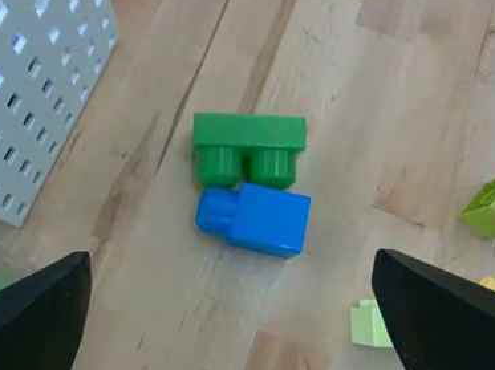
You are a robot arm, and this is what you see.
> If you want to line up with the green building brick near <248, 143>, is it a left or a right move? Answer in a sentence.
With respect to the fingers, the green building brick near <248, 143> is located on the right.
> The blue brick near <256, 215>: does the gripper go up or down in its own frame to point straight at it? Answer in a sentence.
To aim directly at the blue brick near <256, 215>, the end effector must shift, in its own frame, down.
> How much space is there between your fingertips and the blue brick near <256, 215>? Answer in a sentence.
The distance separating the blue brick near <256, 215> from the fingertips is 0.123 metres.
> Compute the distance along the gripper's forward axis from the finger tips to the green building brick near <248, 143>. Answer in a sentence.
To be level with the green building brick near <248, 143>, the gripper must still advance 0.138 metres.
